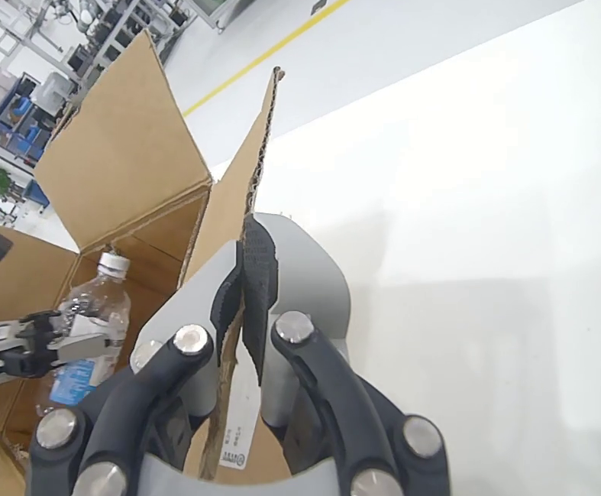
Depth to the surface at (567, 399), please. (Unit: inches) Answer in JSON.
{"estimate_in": 8.5}

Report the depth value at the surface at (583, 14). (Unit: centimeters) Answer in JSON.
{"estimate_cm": 31.1}

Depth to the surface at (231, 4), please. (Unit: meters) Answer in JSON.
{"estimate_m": 3.138}

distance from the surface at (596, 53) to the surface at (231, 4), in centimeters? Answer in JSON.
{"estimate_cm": 358.8}

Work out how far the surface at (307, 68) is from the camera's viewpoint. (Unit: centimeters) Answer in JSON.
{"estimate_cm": 194.1}

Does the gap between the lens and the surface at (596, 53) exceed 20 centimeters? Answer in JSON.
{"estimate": true}

